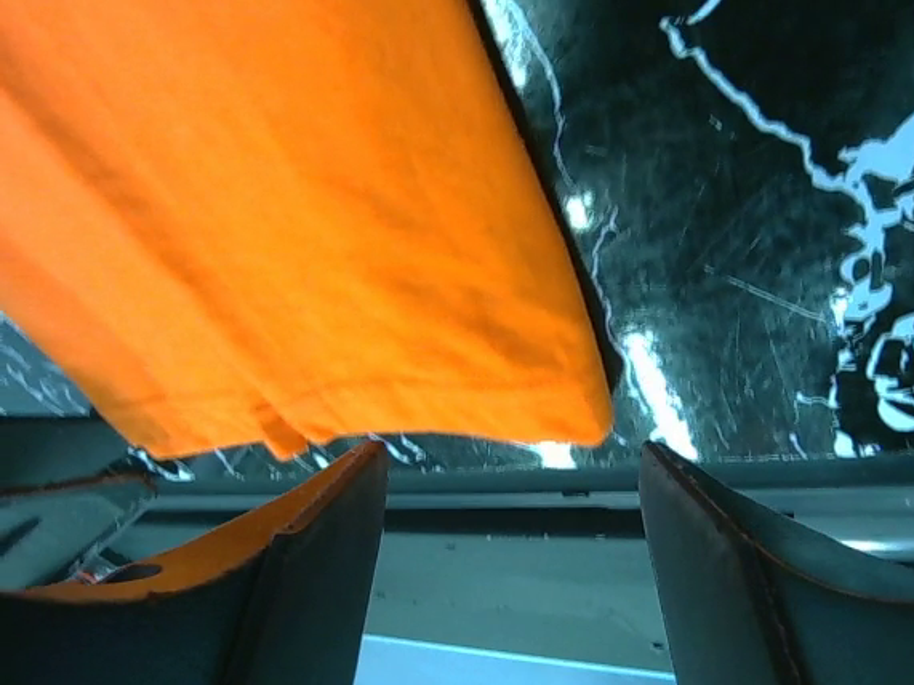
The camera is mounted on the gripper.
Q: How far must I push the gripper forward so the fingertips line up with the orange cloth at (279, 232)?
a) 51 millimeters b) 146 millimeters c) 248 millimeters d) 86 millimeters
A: a) 51 millimeters
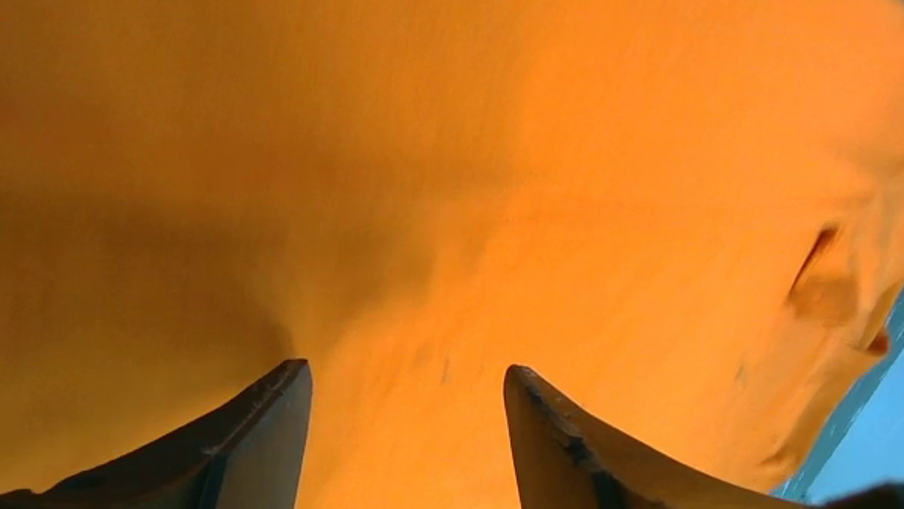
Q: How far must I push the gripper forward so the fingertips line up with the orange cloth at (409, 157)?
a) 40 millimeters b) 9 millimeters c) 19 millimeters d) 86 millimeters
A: a) 40 millimeters
